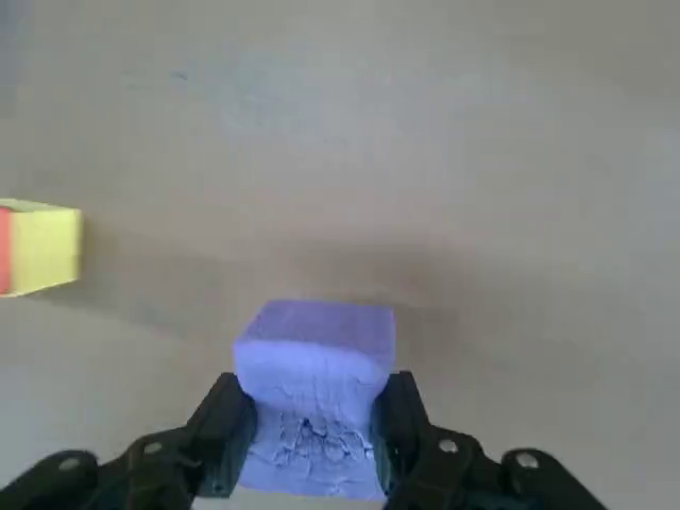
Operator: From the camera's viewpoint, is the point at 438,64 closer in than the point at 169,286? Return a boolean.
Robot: true
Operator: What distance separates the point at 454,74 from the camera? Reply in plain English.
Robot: Around 11.1 in.
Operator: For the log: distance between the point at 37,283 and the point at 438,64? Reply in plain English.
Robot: It's about 13.0 in.
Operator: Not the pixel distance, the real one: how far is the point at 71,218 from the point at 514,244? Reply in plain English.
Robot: Roughly 13.4 in in a straight line.
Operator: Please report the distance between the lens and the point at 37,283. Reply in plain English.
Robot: Somewhere near 11.8 in.
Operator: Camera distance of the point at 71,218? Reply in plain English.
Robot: About 12.7 in.
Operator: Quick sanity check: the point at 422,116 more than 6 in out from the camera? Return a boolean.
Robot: true
